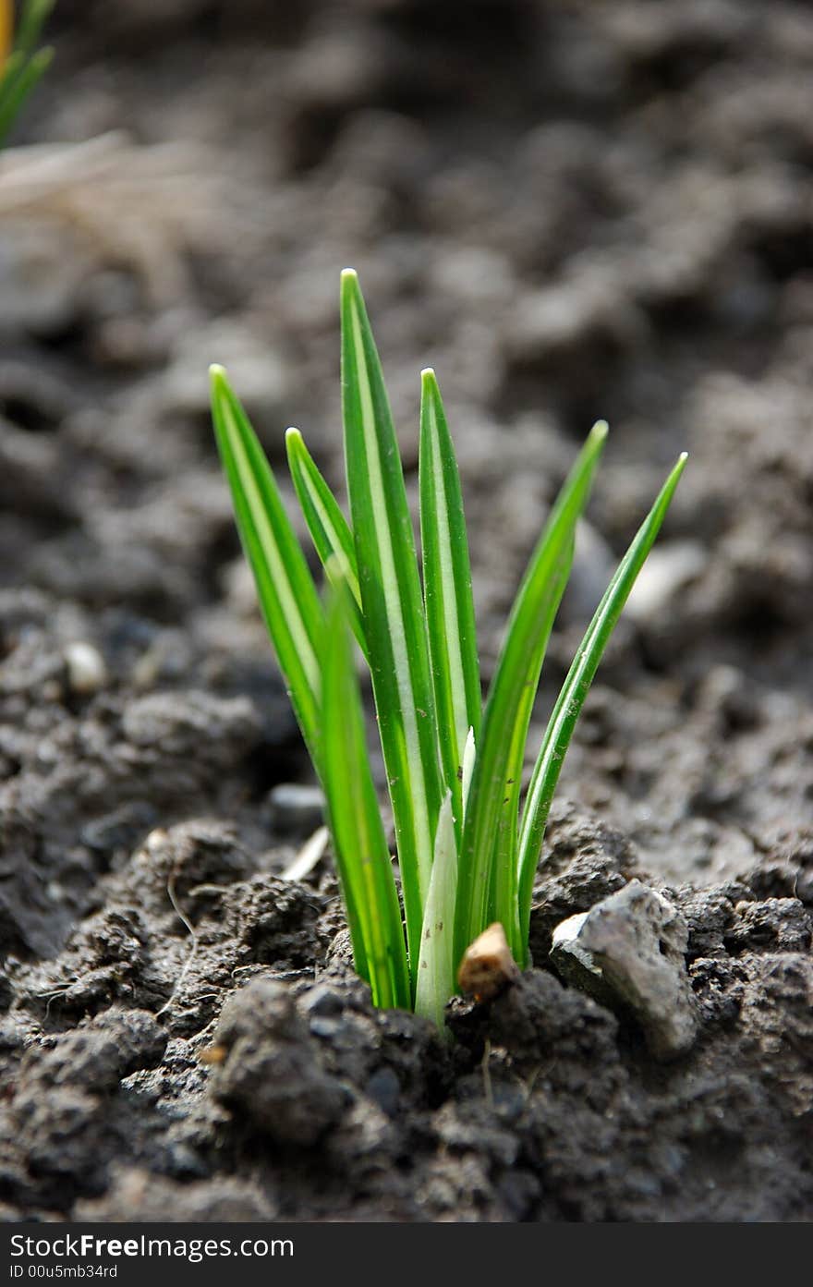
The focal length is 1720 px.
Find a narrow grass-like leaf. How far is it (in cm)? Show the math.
Location: (393, 609)
Edge pixels: (346, 269), (413, 969)
Size in the image = √((413 − 346)² + (969 − 269)²) = 703 px
Real size ≈ 8.3 cm
Distance from the camera = focal length × real size ÷ size in the image = 1720 × 8.3 ÷ 703 = 20.3 cm
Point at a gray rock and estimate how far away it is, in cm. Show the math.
Location: (633, 963)
Edge pixels: (594, 906), (691, 1045)
Size in the image = √((691 − 594)² + (1045 − 906)²) = 169 px
Real size ≈ 2.0 cm
Distance from the camera = focal length × real size ÷ size in the image = 1720 × 2.0 ÷ 169 = 20.4 cm
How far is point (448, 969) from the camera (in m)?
0.21
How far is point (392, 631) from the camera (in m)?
0.20
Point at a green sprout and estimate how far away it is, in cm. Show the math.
Location: (417, 671)
Edge pixels: (350, 269), (442, 1021)
Size in the image = √((442 − 350)² + (1021 − 269)²) = 758 px
Real size ≈ 8.9 cm
Distance from the camera = focal length × real size ÷ size in the image = 1720 × 8.9 ÷ 758 = 20.2 cm
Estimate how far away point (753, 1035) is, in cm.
20.8
